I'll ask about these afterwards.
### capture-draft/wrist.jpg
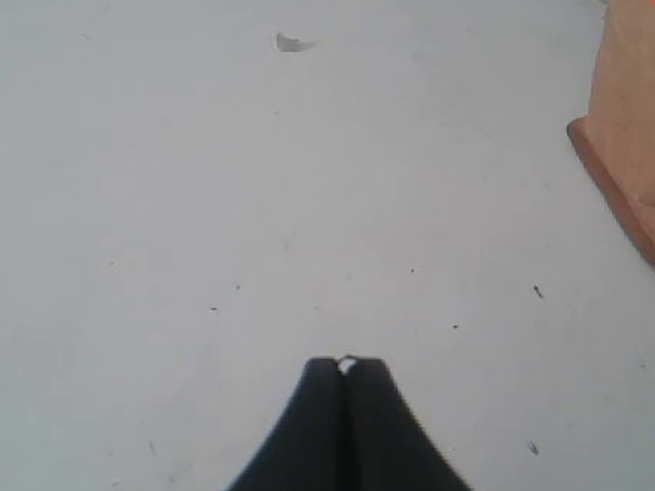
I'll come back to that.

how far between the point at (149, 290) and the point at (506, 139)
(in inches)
~8.2 inches
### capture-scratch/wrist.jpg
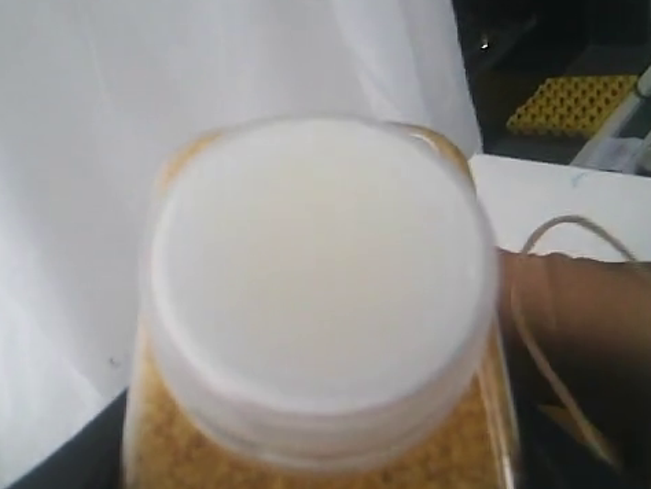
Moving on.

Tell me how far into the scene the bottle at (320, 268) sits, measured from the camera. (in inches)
~3.0 inches
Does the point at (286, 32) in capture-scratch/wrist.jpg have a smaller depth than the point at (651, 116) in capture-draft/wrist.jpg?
nope
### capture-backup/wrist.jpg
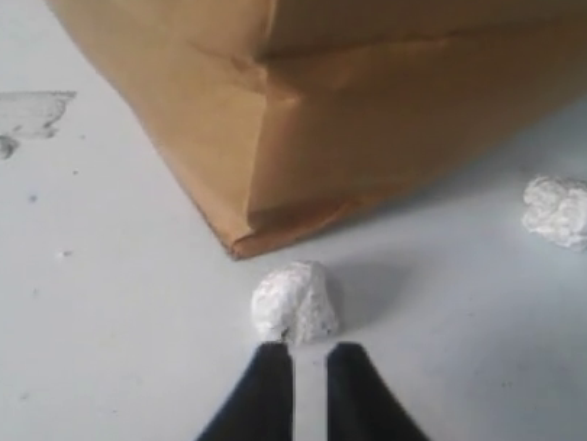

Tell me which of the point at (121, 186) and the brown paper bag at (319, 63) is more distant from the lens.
the point at (121, 186)
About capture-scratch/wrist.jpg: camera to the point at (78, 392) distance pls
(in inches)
~25.8 inches
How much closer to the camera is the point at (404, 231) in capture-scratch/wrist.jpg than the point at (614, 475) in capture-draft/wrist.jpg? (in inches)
7.0 inches
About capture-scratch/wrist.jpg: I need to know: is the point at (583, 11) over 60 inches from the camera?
yep
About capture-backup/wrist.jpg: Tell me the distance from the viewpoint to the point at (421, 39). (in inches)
~4.6 inches
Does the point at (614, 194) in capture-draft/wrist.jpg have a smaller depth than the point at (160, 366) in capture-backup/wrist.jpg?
nope
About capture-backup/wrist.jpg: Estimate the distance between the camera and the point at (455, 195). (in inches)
~7.2 inches
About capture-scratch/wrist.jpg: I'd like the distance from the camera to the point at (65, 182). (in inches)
~23.1 inches
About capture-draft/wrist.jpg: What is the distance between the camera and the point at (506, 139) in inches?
~15.9 inches
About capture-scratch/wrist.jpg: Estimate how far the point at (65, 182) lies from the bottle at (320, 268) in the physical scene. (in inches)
~22.0 inches
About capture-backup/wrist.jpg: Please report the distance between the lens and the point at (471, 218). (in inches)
~7.1 inches
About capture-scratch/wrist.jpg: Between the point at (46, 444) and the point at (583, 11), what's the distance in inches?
~93.0 inches
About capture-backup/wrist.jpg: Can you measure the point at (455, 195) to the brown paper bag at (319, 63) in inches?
~3.2 inches
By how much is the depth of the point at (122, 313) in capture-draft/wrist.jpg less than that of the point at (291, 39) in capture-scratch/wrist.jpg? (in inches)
15.3 inches
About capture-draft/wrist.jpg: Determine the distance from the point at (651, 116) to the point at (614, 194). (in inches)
~2.1 inches
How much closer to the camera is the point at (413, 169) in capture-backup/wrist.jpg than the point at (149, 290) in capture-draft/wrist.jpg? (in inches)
7.2 inches
